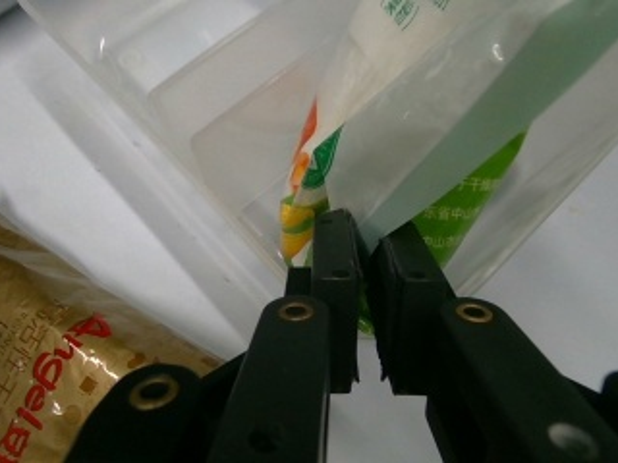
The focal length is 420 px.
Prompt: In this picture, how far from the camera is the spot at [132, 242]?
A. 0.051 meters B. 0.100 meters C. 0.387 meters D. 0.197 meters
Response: D.

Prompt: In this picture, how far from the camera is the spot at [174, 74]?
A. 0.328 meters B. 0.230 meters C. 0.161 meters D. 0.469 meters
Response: B.

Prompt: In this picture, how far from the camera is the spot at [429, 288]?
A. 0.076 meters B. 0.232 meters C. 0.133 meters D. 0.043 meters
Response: A.

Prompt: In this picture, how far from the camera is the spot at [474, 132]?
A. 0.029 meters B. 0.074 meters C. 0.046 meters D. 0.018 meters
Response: B.

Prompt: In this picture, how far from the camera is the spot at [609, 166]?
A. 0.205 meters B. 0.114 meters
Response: A.

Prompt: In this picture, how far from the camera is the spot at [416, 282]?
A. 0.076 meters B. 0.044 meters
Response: A.

